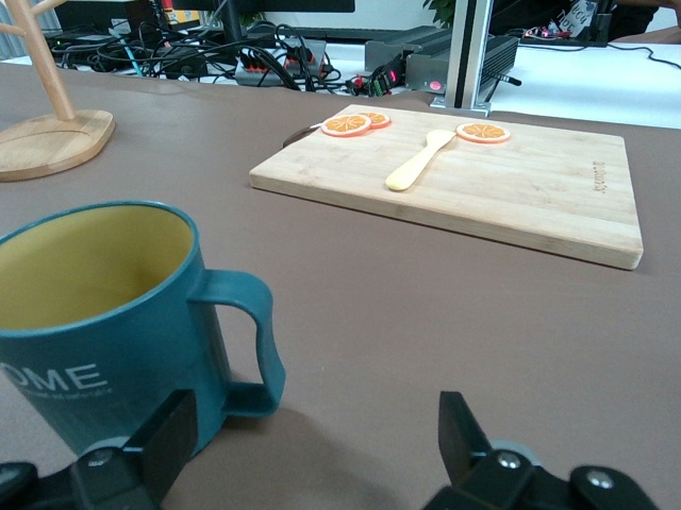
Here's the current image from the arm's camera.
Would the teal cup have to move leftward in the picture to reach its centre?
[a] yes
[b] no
b
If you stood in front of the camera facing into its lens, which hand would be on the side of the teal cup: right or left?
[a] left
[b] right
b
